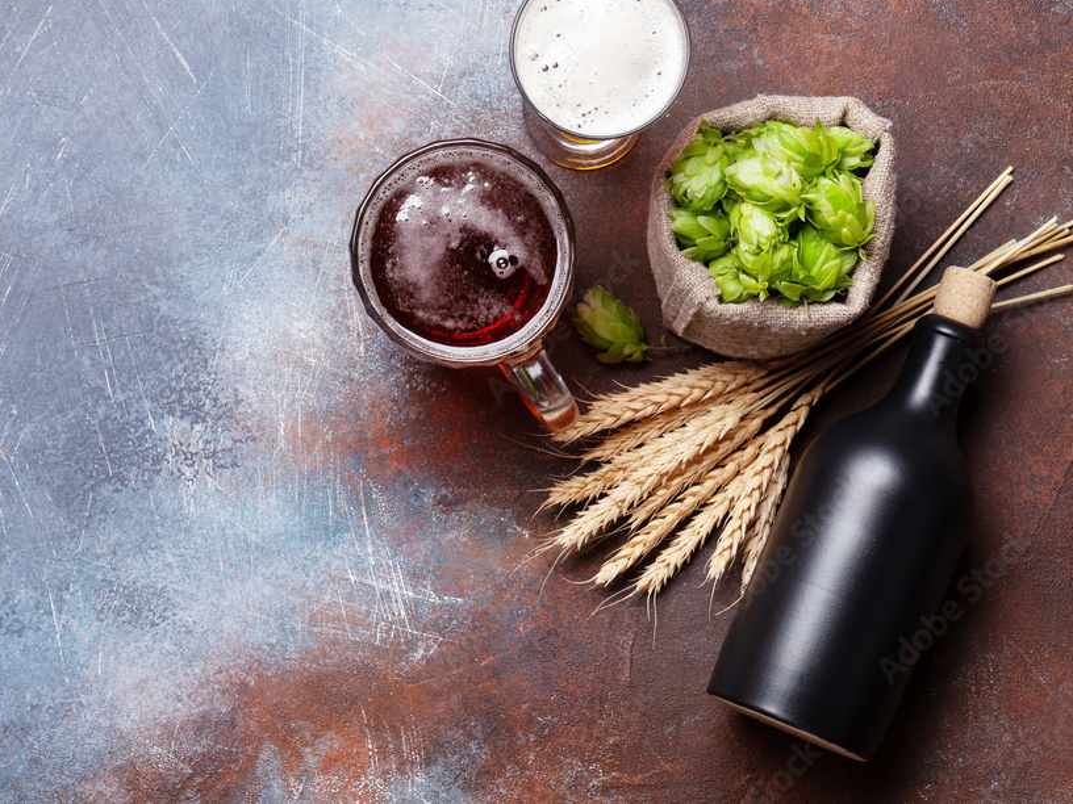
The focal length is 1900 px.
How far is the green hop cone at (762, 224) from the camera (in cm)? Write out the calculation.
Opposite edges: (743, 201), (768, 249)
Real size ≈ 2.3 cm
Size in the image = sqrt((768 - 743)^2 + (249 - 201)^2) = 54 px
Distance from the camera = focal length * real size / size in the image = 1900 * 2.3 / 54 = 80.9 cm
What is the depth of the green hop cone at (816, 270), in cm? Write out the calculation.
Opposite edges: (815, 228), (781, 303)
Real size ≈ 3.5 cm
Size in the image = sqrt((815 - 781)^2 + (303 - 228)^2) = 82 px
Distance from the camera = focal length * real size / size in the image = 1900 * 3.5 / 82 = 81.1 cm
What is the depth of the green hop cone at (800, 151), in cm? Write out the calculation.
Opposite edges: (765, 122), (834, 163)
Real size ≈ 3.4 cm
Size in the image = sqrt((834 - 765)^2 + (163 - 122)^2) = 80 px
Distance from the camera = focal length * real size / size in the image = 1900 * 3.4 / 80 = 80.8 cm
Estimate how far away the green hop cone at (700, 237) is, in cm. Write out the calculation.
Opposite edges: (673, 230), (730, 230)
Real size ≈ 2.5 cm
Size in the image = 730 - 673 = 57 px
Distance from the camera = focal length * real size / size in the image = 1900 * 2.5 / 57 = 83.3 cm
